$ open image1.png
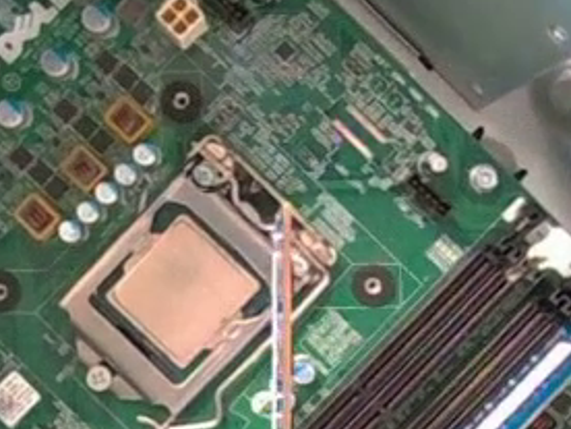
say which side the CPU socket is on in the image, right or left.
left
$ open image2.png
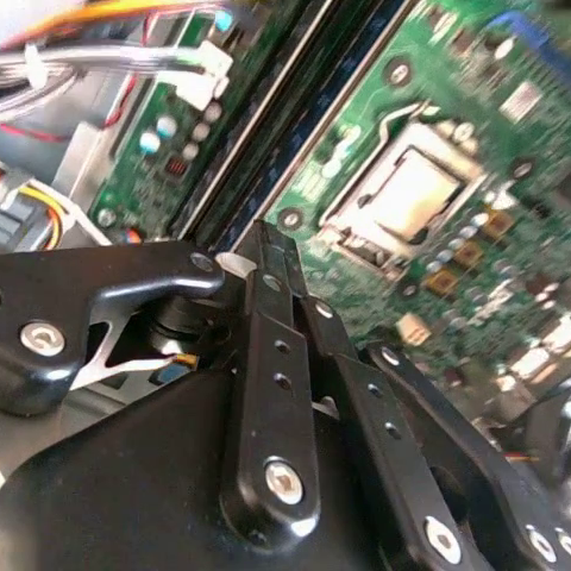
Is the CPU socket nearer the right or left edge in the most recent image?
right
